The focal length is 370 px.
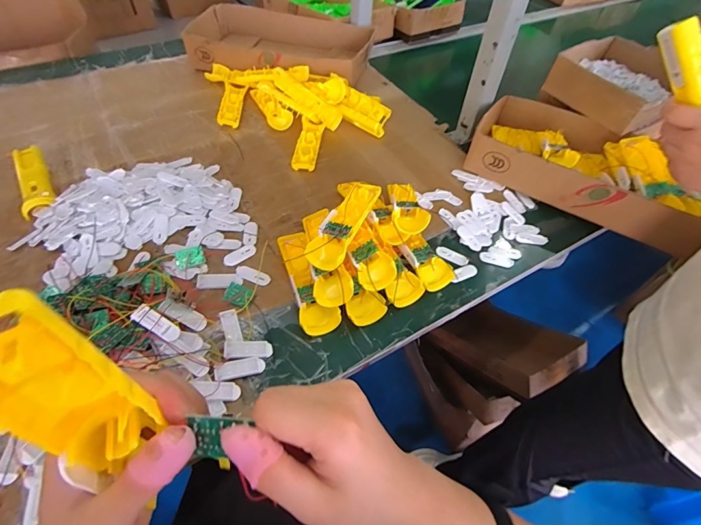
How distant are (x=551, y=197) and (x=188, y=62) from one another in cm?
90.8

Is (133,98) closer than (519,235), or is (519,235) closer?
(519,235)

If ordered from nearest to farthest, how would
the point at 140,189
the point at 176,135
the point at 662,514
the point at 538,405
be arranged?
1. the point at 140,189
2. the point at 538,405
3. the point at 176,135
4. the point at 662,514

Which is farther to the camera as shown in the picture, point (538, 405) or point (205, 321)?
point (538, 405)

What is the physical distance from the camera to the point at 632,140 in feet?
2.083

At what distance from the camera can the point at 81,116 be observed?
757 millimetres

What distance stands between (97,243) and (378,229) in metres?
0.396

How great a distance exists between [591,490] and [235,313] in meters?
1.192

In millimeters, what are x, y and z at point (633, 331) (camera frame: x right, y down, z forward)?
(424, 103, 550)

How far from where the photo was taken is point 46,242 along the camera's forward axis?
1.692 ft

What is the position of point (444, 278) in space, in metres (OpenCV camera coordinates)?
(0.137, 0.023, 0.534)

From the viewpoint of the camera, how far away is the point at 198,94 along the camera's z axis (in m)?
0.848

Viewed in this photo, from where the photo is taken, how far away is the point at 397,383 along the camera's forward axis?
1.200m

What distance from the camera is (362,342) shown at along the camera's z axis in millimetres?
482

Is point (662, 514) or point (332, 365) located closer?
point (332, 365)

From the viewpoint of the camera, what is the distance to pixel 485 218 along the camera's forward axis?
623mm

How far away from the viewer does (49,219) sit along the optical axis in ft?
1.806

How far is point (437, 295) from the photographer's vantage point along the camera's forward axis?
0.535m

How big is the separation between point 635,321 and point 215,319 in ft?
2.006

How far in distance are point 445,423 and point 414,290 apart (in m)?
0.668

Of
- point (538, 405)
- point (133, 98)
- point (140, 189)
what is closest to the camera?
point (140, 189)

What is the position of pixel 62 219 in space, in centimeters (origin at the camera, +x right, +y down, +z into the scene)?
(-42.3, -6.3, 54.0)

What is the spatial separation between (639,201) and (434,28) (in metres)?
0.820
